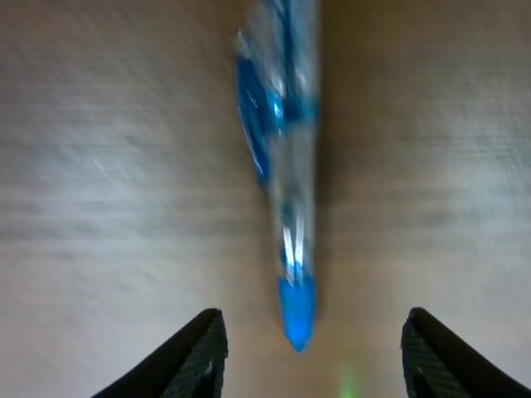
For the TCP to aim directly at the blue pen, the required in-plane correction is 7 mm left and 66 mm up.
